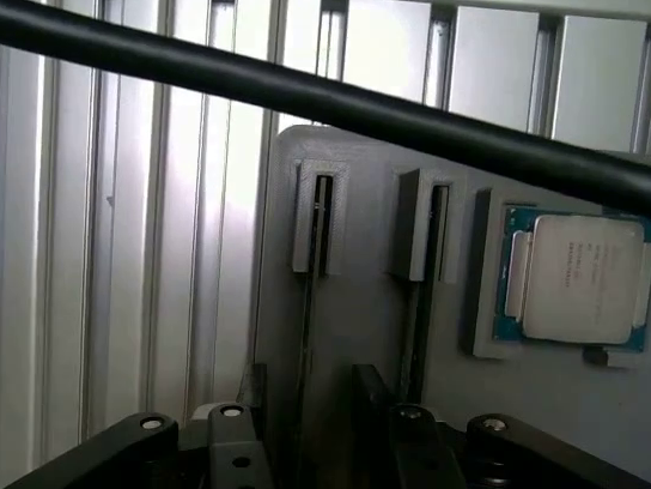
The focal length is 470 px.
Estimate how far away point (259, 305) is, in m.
0.173
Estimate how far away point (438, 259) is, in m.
0.143
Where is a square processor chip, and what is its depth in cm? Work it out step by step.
Location: (576, 271)
Edges: (569, 342), (581, 214)
Apparent size = sqrt((581 - 569)^2 + (342 - 214)^2) = 129 px
Physical size: about 4.3 cm
Distance from the camera = focal length * physical size / apparent size = 470 * 4.3 / 129 = 15.7 cm
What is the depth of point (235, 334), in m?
0.176
